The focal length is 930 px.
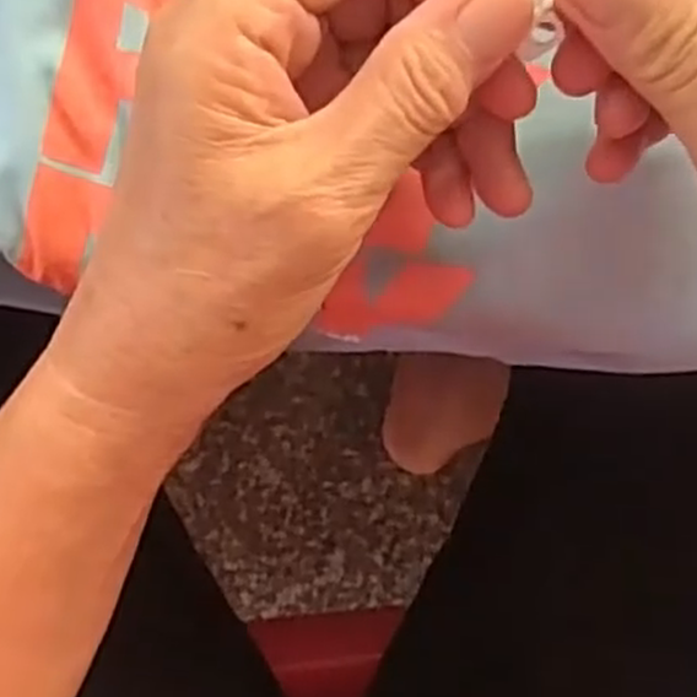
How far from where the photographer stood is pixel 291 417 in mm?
797

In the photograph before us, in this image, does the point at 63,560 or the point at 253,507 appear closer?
the point at 63,560

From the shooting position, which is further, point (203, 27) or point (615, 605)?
point (615, 605)

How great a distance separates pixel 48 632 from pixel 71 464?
0.163 ft

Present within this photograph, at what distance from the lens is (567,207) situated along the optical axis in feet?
0.844

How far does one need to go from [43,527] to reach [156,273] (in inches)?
2.65

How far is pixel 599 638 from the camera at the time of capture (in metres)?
0.400

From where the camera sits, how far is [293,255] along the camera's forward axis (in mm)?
192

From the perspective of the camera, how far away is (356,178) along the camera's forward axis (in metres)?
0.189

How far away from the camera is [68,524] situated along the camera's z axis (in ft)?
0.731

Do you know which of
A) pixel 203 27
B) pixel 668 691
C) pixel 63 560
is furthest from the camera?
pixel 668 691

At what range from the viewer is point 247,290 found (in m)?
0.194

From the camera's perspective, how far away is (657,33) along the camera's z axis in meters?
0.188

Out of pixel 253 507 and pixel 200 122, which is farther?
pixel 253 507

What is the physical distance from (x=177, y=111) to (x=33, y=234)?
0.079 meters

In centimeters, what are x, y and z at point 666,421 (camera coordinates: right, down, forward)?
(13.4, 2.9, 40.2)

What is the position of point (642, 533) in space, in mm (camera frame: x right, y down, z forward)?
(122, 75, 402)

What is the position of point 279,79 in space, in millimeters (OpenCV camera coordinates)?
(-15, -57, 193)

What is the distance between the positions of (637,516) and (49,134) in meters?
0.286

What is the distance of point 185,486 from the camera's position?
785 millimetres

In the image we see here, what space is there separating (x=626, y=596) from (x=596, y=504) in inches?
1.47

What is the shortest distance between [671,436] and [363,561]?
44.5cm

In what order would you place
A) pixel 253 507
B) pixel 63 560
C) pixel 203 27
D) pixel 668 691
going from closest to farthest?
1. pixel 203 27
2. pixel 63 560
3. pixel 668 691
4. pixel 253 507
